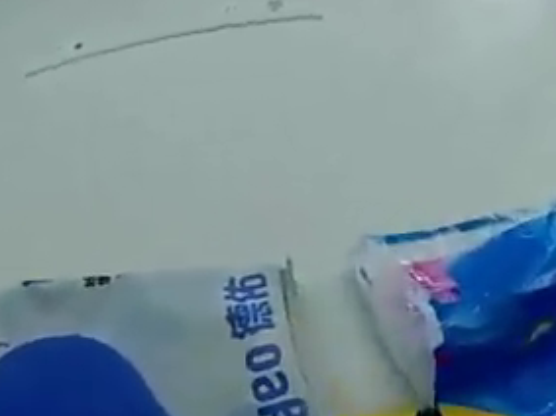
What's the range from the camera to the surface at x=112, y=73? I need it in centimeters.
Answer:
31.0 cm
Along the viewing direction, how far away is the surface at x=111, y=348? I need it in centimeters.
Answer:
14.3 cm
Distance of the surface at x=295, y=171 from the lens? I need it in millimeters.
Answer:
215 mm
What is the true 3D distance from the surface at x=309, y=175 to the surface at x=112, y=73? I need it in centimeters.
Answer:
20.7 cm
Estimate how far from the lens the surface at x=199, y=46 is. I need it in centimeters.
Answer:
32.4 cm
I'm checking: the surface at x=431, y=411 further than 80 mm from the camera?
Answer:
yes
